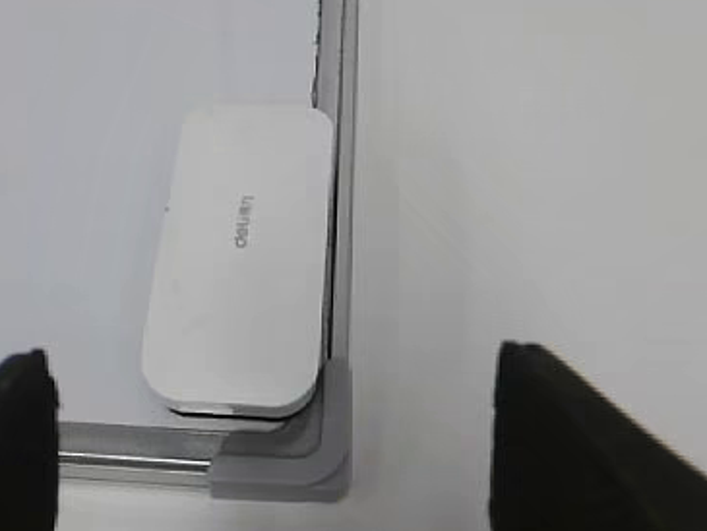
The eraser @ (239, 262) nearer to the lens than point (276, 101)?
Yes.
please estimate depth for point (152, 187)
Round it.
39 centimetres.
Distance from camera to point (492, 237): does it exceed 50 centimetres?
No.
